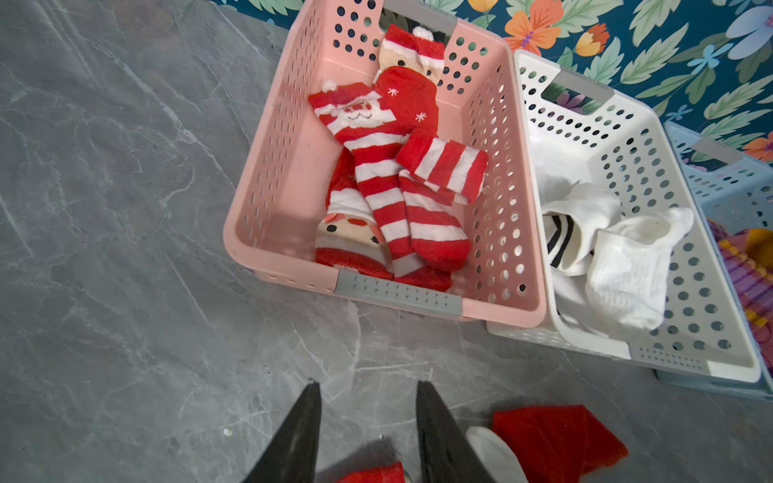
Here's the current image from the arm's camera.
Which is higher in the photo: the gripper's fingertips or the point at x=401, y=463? the gripper's fingertips
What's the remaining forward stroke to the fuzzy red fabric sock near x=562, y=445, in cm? 6.5 cm
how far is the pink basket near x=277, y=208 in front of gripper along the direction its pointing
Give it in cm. 16.5 cm
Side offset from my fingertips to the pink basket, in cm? 8.5 cm to the left
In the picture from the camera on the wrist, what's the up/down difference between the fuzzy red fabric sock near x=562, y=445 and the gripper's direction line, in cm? 15.1 cm down
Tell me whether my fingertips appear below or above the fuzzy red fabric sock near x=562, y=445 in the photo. above
